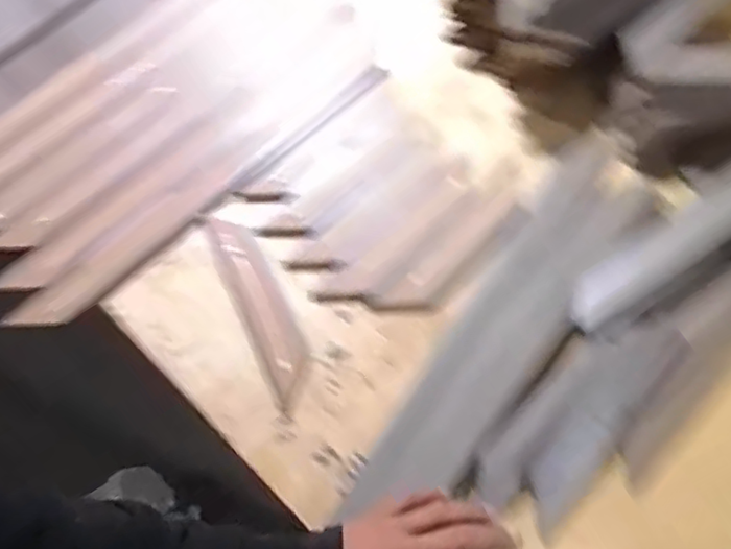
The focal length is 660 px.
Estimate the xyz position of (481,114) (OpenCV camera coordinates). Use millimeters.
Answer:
(130, -178, 736)

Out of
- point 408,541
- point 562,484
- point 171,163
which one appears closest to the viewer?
point 408,541

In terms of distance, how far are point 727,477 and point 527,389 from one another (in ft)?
0.590

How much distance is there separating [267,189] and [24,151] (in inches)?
10.86

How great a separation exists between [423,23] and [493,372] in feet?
1.449

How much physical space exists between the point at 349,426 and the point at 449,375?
0.104m

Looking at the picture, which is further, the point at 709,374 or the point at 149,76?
the point at 149,76

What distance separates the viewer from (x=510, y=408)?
0.574 meters

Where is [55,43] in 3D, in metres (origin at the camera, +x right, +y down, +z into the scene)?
(-0.375, -0.280, 0.793)

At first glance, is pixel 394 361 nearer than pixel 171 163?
Yes

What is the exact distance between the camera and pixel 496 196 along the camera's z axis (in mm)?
682

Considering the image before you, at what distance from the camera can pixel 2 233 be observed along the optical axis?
68.0 cm

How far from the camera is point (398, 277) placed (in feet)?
2.141

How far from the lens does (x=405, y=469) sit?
1.852 ft

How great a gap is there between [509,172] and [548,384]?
0.238 meters

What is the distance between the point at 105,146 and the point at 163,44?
0.496 ft

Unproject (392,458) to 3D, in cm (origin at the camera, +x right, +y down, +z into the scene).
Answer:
(2.3, 16.1, 57.3)

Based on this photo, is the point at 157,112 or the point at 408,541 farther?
the point at 157,112

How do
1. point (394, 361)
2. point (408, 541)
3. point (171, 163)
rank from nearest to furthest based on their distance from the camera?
point (408, 541)
point (394, 361)
point (171, 163)

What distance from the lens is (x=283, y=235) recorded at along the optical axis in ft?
2.220

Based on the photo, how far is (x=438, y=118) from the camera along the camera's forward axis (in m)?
0.730

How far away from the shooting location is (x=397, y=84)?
29.67 inches

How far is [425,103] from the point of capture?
0.738 metres
